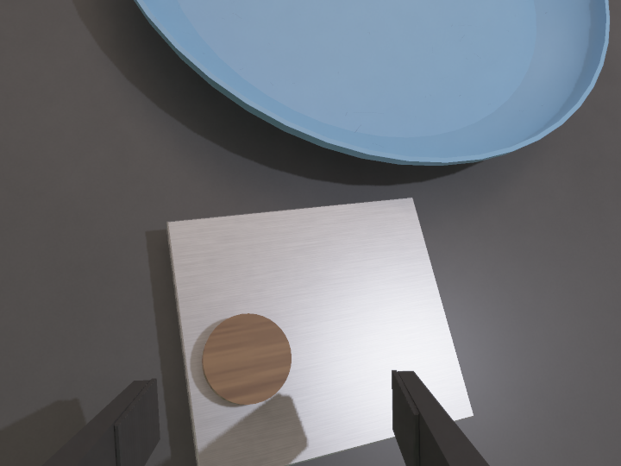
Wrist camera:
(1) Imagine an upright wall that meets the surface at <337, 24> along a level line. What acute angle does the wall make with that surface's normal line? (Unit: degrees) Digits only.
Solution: 0
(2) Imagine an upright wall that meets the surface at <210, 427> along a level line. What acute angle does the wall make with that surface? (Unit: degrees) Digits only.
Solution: 90
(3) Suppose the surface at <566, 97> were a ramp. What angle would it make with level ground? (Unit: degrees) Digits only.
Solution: 55
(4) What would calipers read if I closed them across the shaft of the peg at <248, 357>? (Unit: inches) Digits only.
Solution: 1.2
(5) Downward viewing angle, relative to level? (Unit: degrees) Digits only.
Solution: 65
